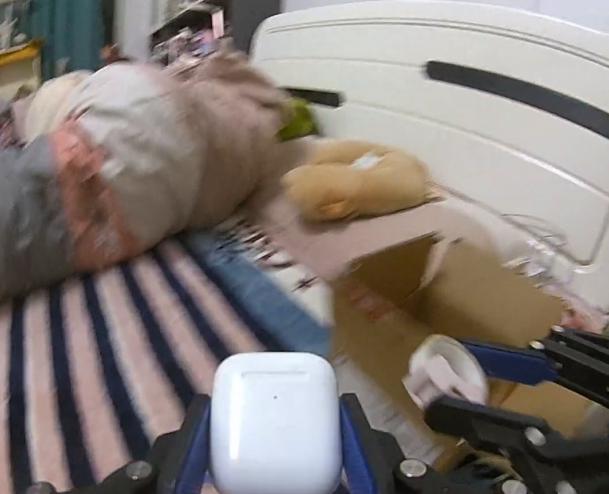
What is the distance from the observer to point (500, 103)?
25.90 inches

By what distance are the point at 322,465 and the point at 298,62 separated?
1.325m

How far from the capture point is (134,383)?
34.5 cm

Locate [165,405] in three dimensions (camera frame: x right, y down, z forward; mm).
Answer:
(-148, 166, 324)

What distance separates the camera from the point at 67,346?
15.08 inches

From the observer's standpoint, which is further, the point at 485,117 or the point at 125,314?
the point at 485,117

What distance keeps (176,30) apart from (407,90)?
190.7 cm

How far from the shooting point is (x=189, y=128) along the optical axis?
0.545 meters

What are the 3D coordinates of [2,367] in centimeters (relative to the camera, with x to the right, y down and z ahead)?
(-40.8, 14.3, 32.1)

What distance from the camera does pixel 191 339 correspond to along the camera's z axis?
0.427 meters

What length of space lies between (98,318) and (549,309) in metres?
0.576

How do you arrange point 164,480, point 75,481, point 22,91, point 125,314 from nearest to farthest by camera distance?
point 164,480 < point 75,481 < point 125,314 < point 22,91

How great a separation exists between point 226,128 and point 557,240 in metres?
0.691

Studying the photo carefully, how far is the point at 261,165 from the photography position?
0.696m

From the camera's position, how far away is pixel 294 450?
0.090 m

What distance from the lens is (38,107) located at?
141.0 centimetres

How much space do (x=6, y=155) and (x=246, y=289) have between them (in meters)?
0.511

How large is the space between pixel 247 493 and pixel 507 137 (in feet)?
2.668

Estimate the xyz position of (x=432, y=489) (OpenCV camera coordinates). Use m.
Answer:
(0.031, 0.054, 0.062)

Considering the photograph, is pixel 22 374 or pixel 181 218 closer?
pixel 22 374

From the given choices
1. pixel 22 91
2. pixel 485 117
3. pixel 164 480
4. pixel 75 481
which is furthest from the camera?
pixel 22 91

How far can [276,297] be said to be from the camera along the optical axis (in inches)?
20.68

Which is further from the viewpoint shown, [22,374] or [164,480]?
[22,374]
